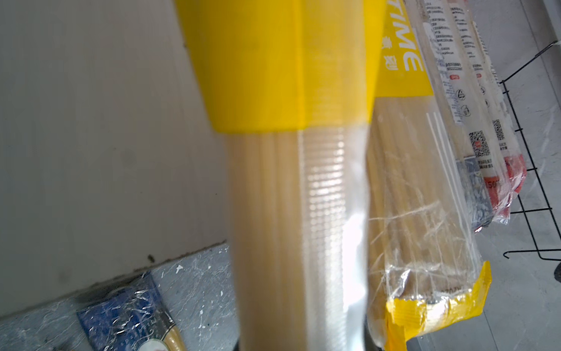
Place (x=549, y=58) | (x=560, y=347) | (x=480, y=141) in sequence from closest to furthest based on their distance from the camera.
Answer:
1. (x=480, y=141)
2. (x=549, y=58)
3. (x=560, y=347)

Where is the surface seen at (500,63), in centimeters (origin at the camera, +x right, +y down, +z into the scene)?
(43.6, -20.6, 44.6)

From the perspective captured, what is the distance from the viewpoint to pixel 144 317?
0.360 metres

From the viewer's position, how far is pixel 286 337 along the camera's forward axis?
0.053 meters

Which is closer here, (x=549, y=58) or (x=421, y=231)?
(x=421, y=231)

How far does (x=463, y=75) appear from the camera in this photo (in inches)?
9.08

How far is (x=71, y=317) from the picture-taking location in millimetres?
344

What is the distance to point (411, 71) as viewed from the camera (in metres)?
0.150

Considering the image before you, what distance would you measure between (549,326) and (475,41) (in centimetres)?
61.9

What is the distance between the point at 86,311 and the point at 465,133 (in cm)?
44.0

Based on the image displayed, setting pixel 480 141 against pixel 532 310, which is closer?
pixel 480 141

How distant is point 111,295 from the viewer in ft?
1.153

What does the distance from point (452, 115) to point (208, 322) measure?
42.8 cm

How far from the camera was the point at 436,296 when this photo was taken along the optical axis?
0.126 meters

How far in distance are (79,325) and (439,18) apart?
0.521m

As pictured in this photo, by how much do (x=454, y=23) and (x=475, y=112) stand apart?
0.096 meters

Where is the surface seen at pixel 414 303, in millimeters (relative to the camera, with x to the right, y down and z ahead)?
(66, 58, 124)

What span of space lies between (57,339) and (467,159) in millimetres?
464

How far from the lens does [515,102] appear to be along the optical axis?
445 millimetres

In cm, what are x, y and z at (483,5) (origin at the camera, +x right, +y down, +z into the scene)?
(39.9, -31.0, 43.7)

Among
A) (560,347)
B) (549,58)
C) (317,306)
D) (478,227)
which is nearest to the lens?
(317,306)

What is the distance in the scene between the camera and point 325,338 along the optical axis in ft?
0.176
